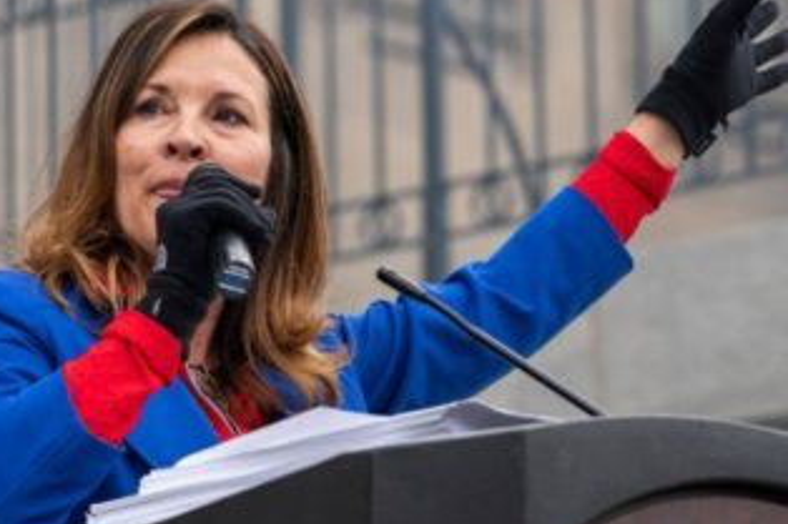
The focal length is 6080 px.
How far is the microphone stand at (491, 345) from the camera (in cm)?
514.4
